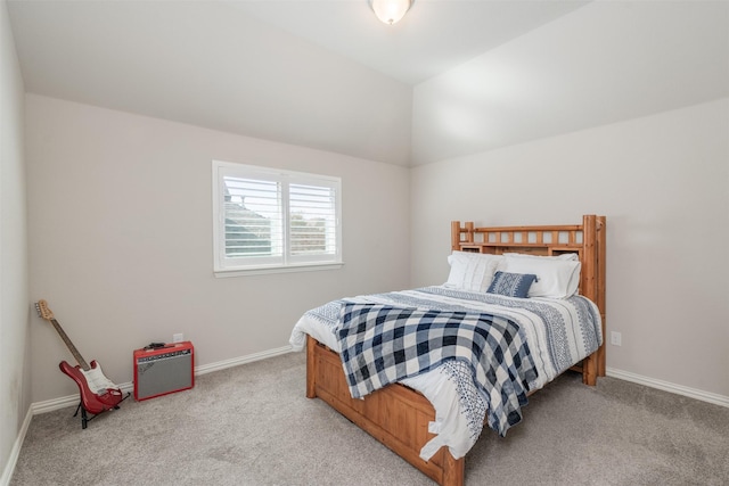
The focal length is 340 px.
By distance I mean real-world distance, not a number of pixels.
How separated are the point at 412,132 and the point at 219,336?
3.13m

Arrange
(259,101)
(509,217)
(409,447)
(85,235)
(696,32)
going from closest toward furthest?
1. (409,447)
2. (696,32)
3. (85,235)
4. (259,101)
5. (509,217)

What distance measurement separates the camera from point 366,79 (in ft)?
10.5

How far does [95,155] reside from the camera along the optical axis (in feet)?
8.41

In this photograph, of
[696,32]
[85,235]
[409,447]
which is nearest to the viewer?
[409,447]

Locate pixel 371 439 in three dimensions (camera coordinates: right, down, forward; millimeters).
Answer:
(45, 1188, 2025)

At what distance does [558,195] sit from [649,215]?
0.73 m

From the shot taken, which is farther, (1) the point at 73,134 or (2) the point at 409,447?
(1) the point at 73,134

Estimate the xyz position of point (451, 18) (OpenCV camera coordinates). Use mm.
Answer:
(619, -1593, 2385)

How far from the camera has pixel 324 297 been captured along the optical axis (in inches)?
153

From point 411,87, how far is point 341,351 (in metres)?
2.82

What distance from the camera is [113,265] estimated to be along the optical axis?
8.68ft

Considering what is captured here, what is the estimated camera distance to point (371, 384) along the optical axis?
1.92 metres

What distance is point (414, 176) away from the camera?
4715 mm

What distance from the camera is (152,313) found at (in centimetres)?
281

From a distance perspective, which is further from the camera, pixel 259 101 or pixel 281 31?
pixel 259 101

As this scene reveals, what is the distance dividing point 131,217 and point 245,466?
6.82ft

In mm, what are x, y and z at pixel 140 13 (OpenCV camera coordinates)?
(-1422, -1462, 2135)

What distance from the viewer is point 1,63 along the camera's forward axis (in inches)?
64.7

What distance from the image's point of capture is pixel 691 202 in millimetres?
2557

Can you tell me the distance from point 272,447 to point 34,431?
156 cm

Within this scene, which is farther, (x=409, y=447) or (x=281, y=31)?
(x=281, y=31)

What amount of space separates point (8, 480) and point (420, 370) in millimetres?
2129
